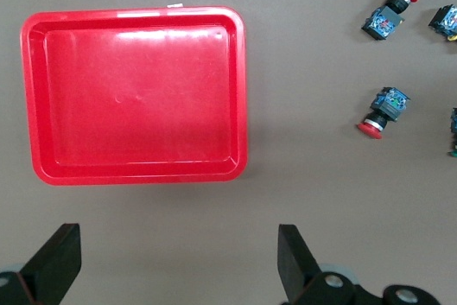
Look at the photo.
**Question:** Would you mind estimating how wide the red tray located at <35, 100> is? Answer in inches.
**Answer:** 13.0 inches or so.

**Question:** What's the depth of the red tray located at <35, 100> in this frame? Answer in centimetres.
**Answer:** The red tray located at <35, 100> sits about 50.2 centimetres away.

